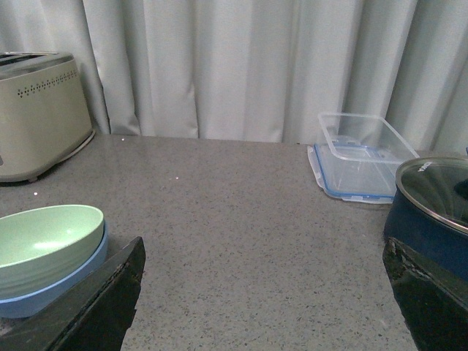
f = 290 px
Image up/down needed from the tool axis for the blue bowl at (51,289) = down
measured fingertip distance to the green bowl at (44,237) = 33.9 cm
the blue bowl at (51,289) horizontal side vs hand = left
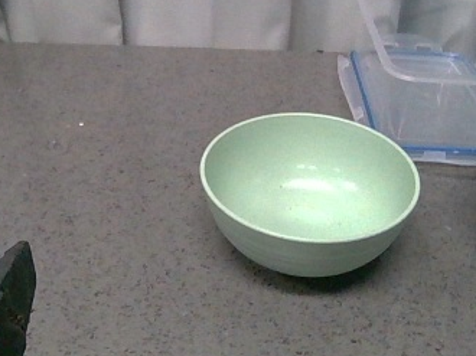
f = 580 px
measured fingertip distance to the green bowl at (310,192) = 32.4 cm
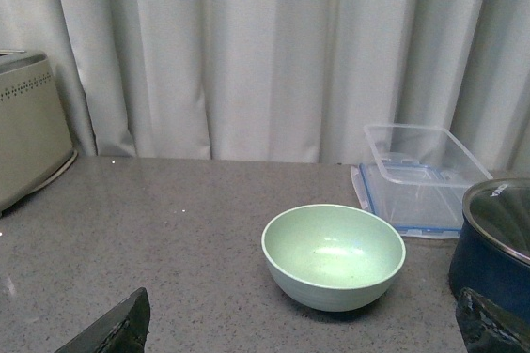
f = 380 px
measured fingertip distance to the green bowl at (333,256) = 32.2 cm
